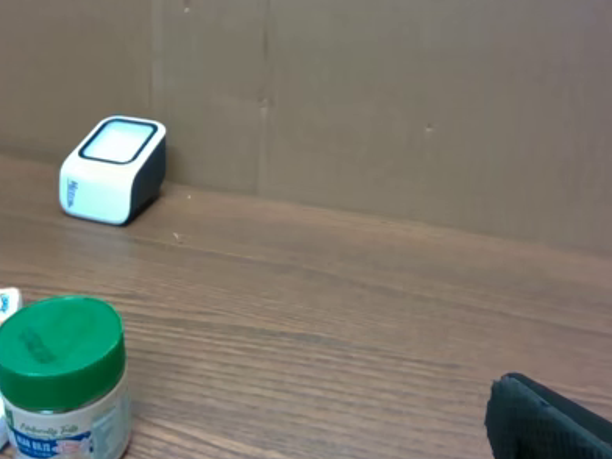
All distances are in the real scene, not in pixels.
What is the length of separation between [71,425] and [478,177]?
491 millimetres

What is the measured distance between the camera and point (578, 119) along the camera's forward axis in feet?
1.795

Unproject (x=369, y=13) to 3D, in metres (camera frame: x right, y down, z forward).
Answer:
(0.066, -0.230, 0.539)

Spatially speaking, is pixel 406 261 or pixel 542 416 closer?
pixel 542 416

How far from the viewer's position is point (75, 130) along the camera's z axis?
667 mm

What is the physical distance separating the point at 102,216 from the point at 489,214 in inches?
17.21

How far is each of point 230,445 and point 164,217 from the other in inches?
12.56

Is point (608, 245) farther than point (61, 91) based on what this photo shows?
No

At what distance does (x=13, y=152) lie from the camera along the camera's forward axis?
0.706m

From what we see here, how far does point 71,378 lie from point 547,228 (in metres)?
0.536

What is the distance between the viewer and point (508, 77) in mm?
542

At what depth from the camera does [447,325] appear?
17.46 inches

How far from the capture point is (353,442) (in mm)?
321

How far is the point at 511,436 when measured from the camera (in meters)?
0.093

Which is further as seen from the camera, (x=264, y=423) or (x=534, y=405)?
(x=264, y=423)

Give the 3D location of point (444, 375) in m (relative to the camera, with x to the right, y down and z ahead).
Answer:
(0.100, 0.107, 0.388)

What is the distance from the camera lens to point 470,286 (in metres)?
0.506

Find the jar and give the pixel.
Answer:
(60, 392)
